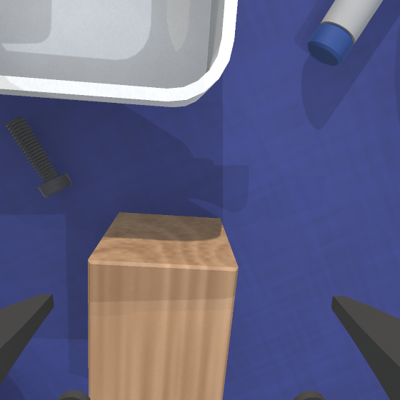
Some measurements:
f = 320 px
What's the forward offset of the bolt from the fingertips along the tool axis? It's 4.3cm.
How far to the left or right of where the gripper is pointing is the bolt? From here, 6.3cm left.
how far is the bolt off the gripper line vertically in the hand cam Should be 3.9cm up.
